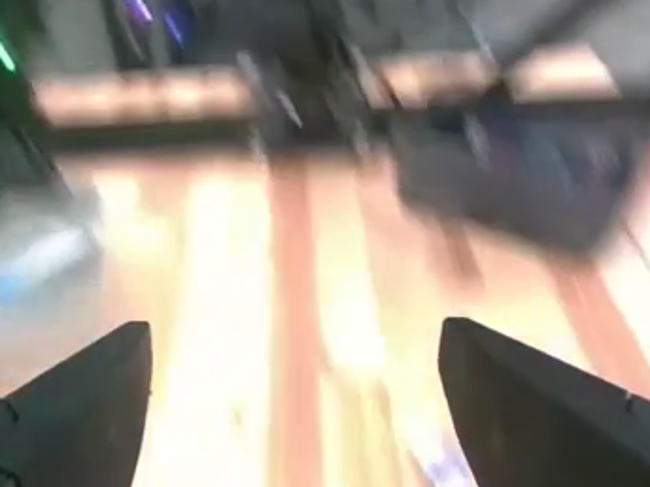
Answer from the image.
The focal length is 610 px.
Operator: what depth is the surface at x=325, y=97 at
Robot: 634 millimeters
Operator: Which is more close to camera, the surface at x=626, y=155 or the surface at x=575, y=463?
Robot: The surface at x=575, y=463
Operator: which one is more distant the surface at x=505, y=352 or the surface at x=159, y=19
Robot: The surface at x=159, y=19
